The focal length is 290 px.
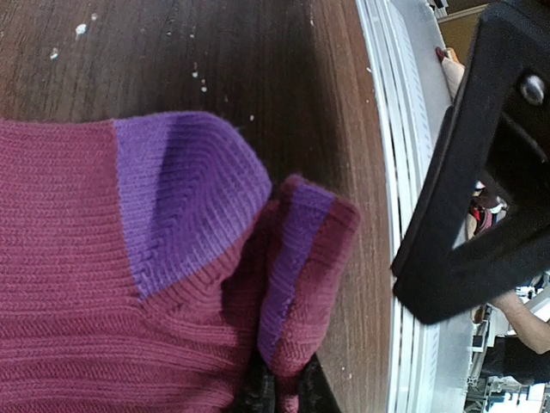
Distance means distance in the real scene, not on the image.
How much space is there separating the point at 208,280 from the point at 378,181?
0.14m

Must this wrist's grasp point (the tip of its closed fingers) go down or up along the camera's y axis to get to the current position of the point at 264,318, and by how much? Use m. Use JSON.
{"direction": "up", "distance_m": 0.024}

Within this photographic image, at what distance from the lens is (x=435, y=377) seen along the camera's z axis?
28.1 cm

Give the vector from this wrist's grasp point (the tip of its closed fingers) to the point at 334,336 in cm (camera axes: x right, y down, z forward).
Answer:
(2.5, 0.8, 4.1)

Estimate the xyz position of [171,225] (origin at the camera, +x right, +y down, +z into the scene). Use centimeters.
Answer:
(-2.8, 0.3, 7.0)

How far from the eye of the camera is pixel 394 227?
19.4cm

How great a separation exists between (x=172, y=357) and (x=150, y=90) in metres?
0.08

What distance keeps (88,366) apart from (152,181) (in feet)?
0.17

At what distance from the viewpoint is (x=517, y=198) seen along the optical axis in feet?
0.30

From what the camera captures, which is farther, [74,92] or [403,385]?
[403,385]

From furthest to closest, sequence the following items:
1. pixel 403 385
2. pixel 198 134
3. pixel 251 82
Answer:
1. pixel 403 385
2. pixel 251 82
3. pixel 198 134

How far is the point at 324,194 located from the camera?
7.9 centimetres

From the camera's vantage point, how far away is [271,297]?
79 mm

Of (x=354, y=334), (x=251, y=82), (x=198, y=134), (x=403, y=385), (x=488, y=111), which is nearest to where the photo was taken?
(x=488, y=111)

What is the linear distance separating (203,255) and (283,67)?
0.314ft

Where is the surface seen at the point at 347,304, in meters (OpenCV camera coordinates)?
(0.034, 0.046, 0.144)

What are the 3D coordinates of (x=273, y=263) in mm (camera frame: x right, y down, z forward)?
(-2, 14, 81)

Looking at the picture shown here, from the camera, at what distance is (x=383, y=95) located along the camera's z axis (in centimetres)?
20.6

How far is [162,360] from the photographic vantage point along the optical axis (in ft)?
0.22

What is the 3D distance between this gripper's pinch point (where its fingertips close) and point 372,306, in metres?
0.09

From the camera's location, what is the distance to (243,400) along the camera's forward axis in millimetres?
62

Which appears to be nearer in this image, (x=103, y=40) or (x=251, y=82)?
(x=103, y=40)

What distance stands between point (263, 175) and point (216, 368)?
0.06 m

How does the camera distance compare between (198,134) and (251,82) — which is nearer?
(198,134)

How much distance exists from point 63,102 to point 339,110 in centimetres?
13.5

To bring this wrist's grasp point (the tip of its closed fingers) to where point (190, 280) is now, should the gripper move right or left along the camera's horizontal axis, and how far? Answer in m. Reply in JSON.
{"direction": "left", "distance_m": 0.024}

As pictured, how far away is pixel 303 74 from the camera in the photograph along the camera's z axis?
13.2 centimetres
